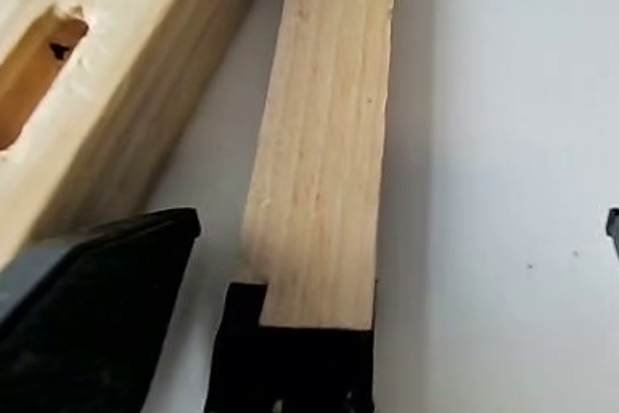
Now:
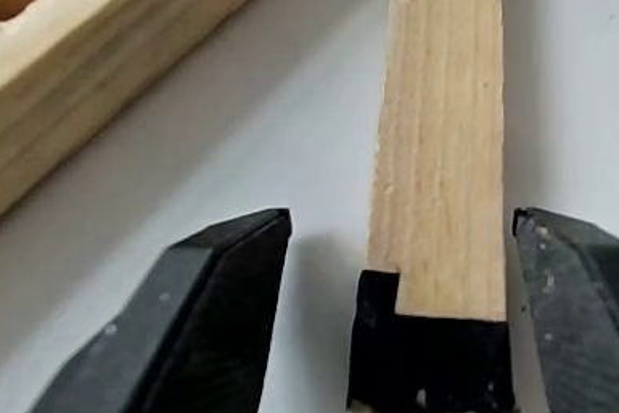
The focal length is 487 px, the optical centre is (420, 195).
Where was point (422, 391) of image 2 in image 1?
moved
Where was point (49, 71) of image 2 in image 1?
[73, 185]
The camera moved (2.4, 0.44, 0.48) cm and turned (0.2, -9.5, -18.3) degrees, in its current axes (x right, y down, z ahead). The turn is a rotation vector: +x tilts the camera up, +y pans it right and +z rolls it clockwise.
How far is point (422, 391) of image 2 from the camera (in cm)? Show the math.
In image 1: it moved, so can't triangulate
Depth ~ 7.9 cm
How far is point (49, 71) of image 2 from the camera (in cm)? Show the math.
In image 1: (73, 185)
Lens distortion: small
With the camera's turn undone = (73, 185) rotated by (-0.2, 9.5, 18.3) degrees = (200, 101)
Parallax in x = 200 - 49 = 151 px
Pixels from centre = 200 - 420 = -220 px
Depth = (focal length * move right - pixels from centre * move ahead) / parallax = (487 * 2.4 - (-220) * 0.48) / 151 = (1168.8 - (-105.6)) / 151 = 1274.4 / 151 = 8.4 cm
